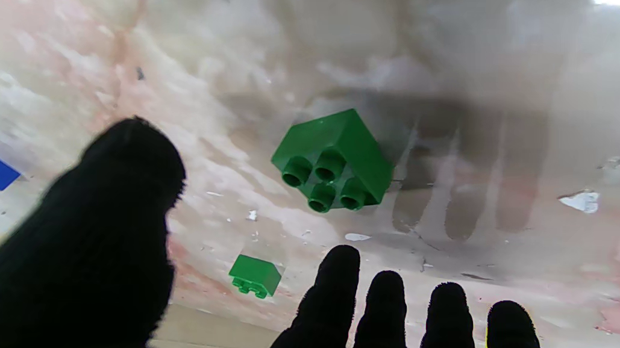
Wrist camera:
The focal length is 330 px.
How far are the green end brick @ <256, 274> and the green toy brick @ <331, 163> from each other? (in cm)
19.3 cm
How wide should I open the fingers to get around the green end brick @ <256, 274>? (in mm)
30 mm
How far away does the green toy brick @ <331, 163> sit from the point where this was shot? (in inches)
4.4 in
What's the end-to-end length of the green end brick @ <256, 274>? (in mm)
42 mm
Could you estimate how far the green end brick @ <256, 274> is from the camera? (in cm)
27.2 cm
